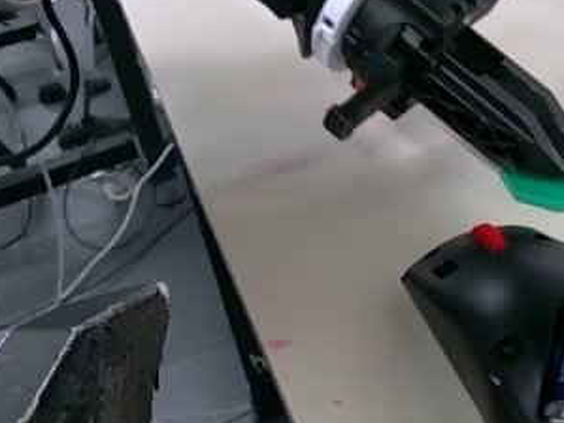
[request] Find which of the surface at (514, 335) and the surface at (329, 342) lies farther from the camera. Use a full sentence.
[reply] Of the pair the surface at (514, 335) and the surface at (329, 342), the one farther out is the surface at (329, 342).
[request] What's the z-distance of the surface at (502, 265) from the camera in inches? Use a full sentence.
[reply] The estimated depth of the surface at (502, 265) from the camera is 9.2 inches.
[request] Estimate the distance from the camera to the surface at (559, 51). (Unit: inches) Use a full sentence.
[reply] The depth of the surface at (559, 51) is 15.4 inches.
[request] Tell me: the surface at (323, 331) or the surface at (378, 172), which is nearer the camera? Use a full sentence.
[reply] For the surface at (323, 331) versus the surface at (378, 172), closer to the camera is the surface at (323, 331).
